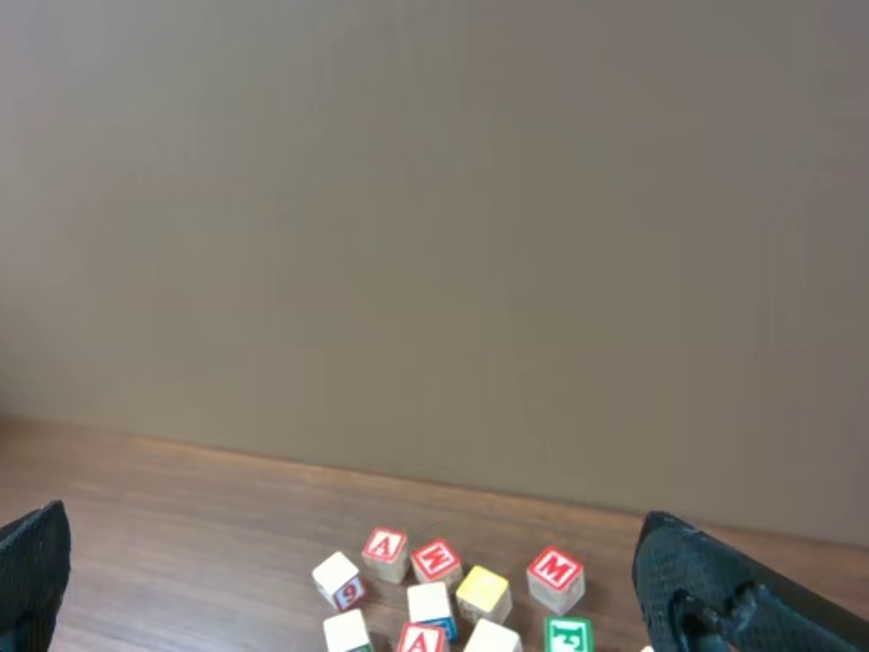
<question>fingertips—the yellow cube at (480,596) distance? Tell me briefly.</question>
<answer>About 39.4 centimeters.</answer>
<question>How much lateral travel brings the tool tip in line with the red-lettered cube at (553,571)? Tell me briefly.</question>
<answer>Close to 14.9 centimeters right.</answer>
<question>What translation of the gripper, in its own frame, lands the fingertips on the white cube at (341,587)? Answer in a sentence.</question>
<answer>The white cube at (341,587) is 1.1 centimeters left, 32.3 centimeters down and 27.4 centimeters forward.</answer>
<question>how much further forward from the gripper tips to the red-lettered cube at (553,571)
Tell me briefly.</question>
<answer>Something like 25.3 centimeters.</answer>
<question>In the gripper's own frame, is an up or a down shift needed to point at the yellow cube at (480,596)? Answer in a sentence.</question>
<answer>In the gripper frame, pointing straight at the yellow cube at (480,596) requires the gripper to move down.</answer>
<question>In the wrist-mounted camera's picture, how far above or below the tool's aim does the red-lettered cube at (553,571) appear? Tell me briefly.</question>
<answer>Just 28.1 centimeters down.</answer>
